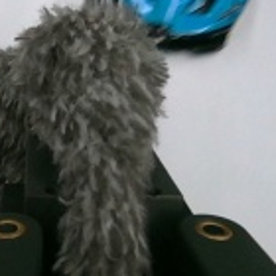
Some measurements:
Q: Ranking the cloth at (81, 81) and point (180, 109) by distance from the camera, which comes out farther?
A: point (180, 109)
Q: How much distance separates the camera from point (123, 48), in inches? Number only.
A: 3.1
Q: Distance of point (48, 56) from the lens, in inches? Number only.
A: 3.2
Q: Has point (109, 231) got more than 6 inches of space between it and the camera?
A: nope
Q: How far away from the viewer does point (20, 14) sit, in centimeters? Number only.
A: 20.3
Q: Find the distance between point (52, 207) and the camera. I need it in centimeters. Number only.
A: 7.7
